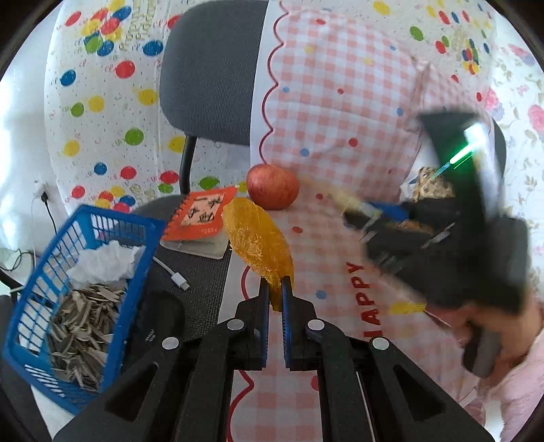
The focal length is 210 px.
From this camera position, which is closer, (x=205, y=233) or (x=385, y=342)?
(x=385, y=342)

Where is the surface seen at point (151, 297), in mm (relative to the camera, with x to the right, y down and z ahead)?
(-103, 56, 150)

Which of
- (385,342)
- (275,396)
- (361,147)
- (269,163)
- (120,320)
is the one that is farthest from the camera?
(269,163)

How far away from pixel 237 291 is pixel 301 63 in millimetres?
306

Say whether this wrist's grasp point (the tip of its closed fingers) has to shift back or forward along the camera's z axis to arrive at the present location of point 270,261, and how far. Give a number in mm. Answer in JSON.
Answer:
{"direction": "back", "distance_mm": 18}

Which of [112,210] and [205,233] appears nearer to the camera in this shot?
[112,210]

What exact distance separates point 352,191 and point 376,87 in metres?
0.18

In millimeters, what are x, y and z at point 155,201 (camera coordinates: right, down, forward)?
(-173, -44, 272)

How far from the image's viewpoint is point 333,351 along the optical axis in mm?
61

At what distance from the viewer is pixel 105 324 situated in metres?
0.11

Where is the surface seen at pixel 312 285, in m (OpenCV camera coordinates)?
(0.041, 0.057, 0.214)

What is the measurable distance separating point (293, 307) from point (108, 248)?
0.17 meters

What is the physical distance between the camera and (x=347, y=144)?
285 mm

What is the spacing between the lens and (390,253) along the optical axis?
113 millimetres

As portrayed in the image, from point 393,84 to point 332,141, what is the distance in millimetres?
147

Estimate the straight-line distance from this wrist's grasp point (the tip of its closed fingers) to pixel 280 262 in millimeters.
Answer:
23

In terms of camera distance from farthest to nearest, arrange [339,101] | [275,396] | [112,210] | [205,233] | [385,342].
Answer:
[339,101] > [205,233] > [112,210] > [275,396] > [385,342]

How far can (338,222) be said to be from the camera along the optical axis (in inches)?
12.23

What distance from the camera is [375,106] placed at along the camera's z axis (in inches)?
9.62

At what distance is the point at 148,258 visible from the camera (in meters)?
0.14

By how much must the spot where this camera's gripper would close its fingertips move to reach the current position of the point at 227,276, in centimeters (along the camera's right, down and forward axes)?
(-4.7, 1.2, 7.7)

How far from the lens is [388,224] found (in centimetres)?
14.5

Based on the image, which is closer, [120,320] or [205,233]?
[120,320]

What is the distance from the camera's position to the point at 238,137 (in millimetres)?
293

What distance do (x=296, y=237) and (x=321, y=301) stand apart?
0.324ft

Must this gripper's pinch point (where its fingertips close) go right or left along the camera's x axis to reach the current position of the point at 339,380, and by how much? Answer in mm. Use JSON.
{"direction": "right", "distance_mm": 19}

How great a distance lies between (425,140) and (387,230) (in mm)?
285
